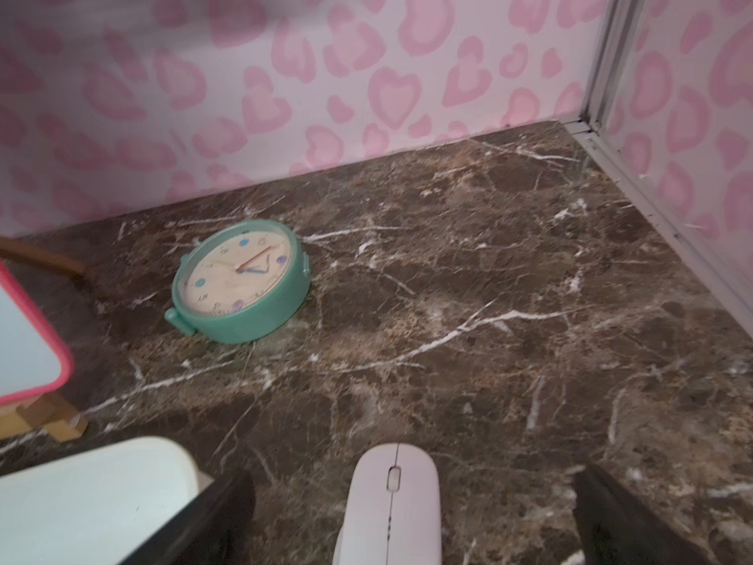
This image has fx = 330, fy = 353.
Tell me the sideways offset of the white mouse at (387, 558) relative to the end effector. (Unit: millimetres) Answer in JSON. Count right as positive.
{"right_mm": -12}
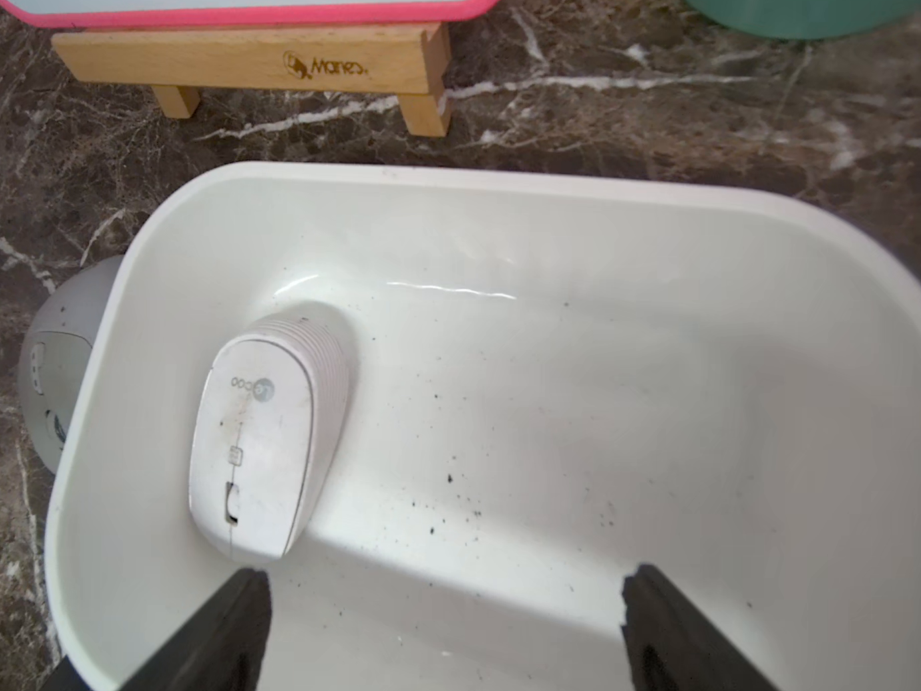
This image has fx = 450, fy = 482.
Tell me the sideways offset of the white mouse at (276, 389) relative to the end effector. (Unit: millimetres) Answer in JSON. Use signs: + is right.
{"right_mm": -66}
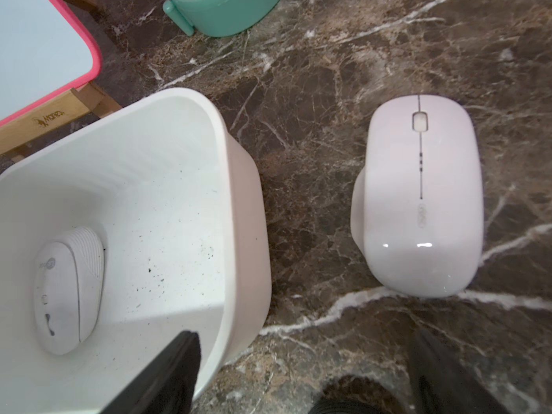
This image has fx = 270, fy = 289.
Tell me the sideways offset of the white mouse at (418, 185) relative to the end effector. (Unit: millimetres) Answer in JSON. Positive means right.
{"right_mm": 59}
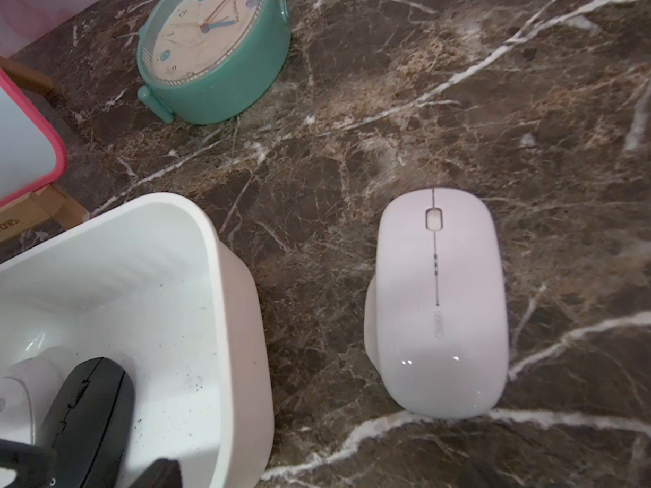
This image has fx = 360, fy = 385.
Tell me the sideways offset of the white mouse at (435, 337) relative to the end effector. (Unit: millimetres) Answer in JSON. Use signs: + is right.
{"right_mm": 53}
